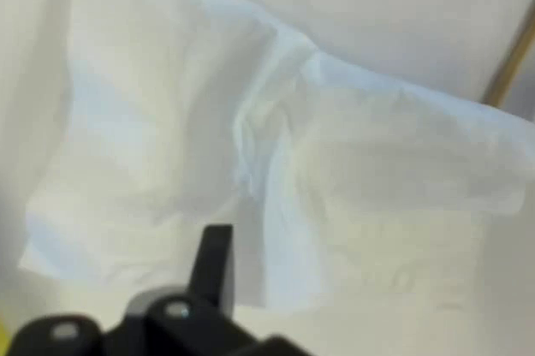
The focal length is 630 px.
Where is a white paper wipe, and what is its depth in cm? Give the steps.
Pixel: (234, 130)
Endpoints: (266, 305), (319, 49)
Size in pixels = √((319 - 266)² + (305 - 49)²) = 261 px
True size ≈ 9.6 cm
Distance from the camera = focal length × true size / size in pixels = 630 × 9.6 / 261 = 23.2 cm
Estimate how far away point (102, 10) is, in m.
0.19
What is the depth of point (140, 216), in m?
0.21
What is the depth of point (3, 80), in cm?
18.8
